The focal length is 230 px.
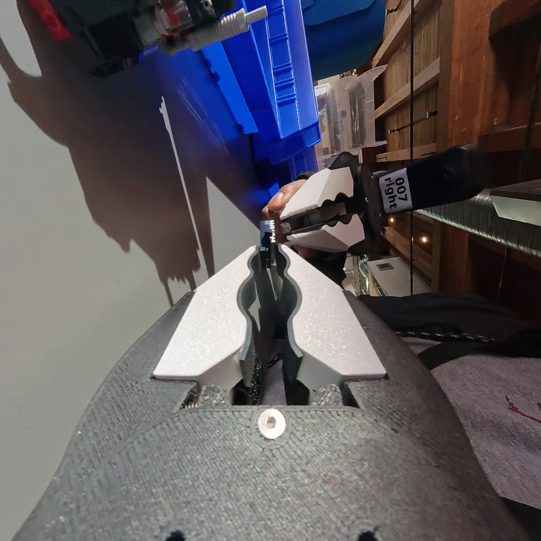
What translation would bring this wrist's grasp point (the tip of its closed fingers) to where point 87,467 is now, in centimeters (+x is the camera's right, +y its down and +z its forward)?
(-3.8, 5.7, -10.5)

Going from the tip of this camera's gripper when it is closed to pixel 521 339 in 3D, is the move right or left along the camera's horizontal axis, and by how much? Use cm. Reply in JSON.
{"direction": "right", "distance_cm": 24.0}

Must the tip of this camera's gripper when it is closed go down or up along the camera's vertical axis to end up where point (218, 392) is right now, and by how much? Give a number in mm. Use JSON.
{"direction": "down", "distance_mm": 48}

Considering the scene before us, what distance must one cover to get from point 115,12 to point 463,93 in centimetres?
430.1

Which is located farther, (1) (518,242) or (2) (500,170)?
(2) (500,170)

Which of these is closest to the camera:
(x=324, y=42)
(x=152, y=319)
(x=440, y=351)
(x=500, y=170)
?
(x=152, y=319)

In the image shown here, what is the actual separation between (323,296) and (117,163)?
0.10m

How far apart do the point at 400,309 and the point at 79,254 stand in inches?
13.33

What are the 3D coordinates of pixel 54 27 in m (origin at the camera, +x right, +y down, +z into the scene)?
(-0.071, -0.080, 0.075)

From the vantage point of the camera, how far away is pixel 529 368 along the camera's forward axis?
194 mm

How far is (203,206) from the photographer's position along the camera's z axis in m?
0.17

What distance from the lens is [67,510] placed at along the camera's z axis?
0.04 meters

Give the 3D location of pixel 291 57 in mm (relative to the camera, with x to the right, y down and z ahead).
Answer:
(29, -293, 312)

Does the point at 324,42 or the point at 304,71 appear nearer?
the point at 304,71

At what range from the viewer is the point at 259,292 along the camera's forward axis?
27.7cm

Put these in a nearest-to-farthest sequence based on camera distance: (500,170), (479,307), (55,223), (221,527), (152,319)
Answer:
(221,527) < (55,223) < (152,319) < (479,307) < (500,170)

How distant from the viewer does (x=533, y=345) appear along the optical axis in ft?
0.70

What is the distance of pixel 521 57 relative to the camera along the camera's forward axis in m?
2.60

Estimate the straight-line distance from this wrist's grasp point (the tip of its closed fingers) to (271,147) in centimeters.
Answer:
24.4

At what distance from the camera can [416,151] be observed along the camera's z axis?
4410 mm

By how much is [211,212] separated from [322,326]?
0.14 m

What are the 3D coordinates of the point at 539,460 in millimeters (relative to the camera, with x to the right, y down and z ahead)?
(160, 114, 135)

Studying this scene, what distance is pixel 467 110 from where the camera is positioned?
2.91m

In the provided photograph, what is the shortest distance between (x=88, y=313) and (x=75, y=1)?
98mm

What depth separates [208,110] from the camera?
0.670 feet

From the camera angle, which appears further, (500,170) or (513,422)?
(500,170)

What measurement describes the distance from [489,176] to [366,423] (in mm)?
4547
